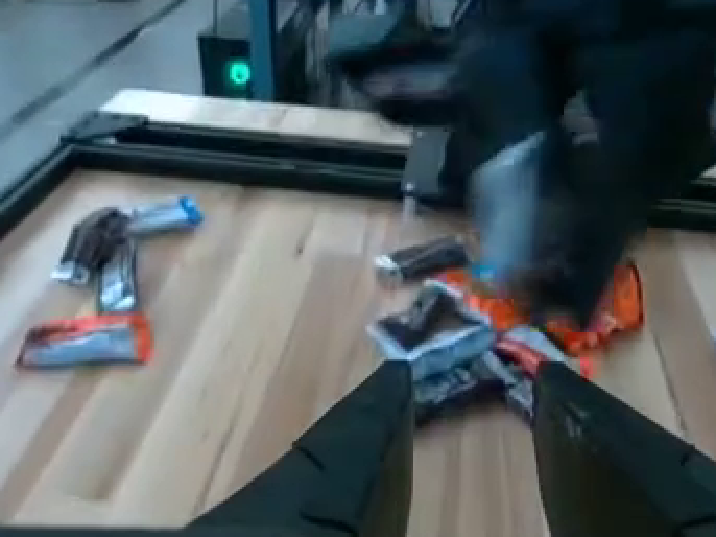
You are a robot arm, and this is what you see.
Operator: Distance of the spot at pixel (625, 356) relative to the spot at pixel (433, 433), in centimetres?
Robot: It's about 15.4 centimetres.
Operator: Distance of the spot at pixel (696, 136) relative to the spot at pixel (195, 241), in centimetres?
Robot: It's about 43.4 centimetres.
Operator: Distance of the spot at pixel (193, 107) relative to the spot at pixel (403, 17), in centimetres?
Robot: It's about 57.7 centimetres.
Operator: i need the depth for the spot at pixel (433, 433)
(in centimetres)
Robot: It's roughly 39.4 centimetres from the lens.
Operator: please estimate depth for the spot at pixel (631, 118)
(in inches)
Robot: Looks like 6.9 inches.
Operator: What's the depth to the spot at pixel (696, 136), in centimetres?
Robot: Approximately 18.5 centimetres.
